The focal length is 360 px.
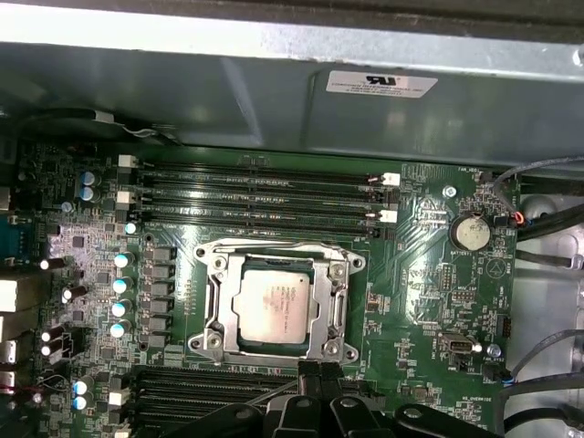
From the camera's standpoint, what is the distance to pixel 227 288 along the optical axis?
21.1 centimetres

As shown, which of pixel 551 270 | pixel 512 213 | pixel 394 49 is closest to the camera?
pixel 394 49

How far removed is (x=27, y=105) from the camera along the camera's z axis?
0.154 meters

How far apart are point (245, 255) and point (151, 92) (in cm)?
10.5

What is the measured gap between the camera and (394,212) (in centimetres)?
20.3

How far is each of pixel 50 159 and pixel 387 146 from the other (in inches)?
7.75

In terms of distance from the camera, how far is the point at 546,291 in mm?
233

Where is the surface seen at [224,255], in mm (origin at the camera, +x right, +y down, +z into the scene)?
(-39, 18, 212)

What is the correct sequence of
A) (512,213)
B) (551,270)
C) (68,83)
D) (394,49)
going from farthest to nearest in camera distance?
(551,270), (512,213), (68,83), (394,49)

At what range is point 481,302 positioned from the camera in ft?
0.716

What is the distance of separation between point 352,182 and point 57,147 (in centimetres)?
17.8

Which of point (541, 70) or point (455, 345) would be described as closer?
point (541, 70)

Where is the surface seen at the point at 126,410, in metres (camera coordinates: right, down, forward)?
(-0.094, 0.107, 0.205)

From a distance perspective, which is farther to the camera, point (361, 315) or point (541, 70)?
point (361, 315)

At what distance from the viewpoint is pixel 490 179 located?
215mm

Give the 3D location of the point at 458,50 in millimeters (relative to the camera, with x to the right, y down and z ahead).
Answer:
(32, -33, 67)

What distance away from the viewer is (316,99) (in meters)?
0.126

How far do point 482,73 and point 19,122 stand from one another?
19.3 cm

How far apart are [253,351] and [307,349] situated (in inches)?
1.29

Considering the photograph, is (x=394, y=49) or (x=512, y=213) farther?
(x=512, y=213)

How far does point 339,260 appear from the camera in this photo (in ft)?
0.698

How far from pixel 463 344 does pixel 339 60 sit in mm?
193

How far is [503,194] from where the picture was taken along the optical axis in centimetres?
21.6
